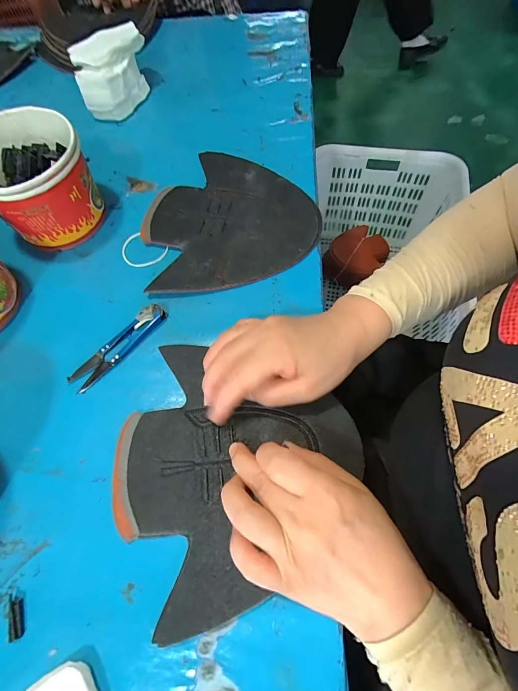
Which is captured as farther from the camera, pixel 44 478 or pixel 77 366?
pixel 77 366

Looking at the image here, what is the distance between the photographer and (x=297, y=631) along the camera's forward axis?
21.9 centimetres

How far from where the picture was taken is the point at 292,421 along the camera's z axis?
0.889 ft

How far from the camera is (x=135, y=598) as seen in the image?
0.760ft

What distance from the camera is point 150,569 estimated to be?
23.8 centimetres

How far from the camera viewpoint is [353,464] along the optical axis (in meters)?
0.258

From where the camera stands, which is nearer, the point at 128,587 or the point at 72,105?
the point at 128,587

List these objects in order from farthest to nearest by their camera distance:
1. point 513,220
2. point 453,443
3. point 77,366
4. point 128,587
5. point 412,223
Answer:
point 412,223 → point 77,366 → point 513,220 → point 128,587 → point 453,443

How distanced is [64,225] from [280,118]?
0.317m

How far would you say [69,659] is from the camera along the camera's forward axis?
21.8 cm

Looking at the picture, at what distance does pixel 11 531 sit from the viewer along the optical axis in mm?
256

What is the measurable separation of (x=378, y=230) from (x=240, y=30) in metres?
0.865

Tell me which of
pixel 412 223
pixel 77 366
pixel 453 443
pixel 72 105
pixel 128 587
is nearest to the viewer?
pixel 453 443

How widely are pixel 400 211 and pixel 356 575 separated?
1.263m

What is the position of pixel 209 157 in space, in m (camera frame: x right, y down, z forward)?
(-0.063, -0.236, 0.419)

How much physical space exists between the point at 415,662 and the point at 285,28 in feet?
2.605

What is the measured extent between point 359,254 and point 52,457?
3.572ft

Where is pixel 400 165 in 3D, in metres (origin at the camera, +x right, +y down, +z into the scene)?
(0.446, -0.570, 1.057)

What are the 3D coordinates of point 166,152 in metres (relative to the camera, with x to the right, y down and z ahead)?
(-0.120, -0.251, 0.435)

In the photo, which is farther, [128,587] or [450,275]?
[450,275]

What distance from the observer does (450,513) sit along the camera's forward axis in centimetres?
23.8

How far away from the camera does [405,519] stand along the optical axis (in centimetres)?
26.6

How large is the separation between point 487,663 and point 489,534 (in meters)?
0.085
